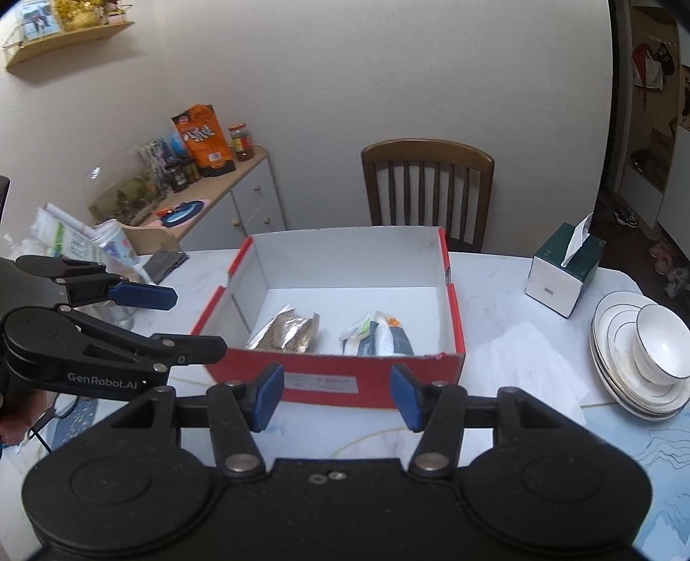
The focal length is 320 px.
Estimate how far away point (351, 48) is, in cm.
80.1
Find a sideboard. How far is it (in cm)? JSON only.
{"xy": [224, 190], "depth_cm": 86.9}
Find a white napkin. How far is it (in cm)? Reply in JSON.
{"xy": [526, 367], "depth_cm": 34.6}
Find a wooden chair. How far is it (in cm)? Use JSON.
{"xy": [428, 151], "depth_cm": 96.0}
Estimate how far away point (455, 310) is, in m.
0.299
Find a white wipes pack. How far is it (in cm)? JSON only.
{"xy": [380, 337], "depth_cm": 36.3}
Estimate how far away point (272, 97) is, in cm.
96.0
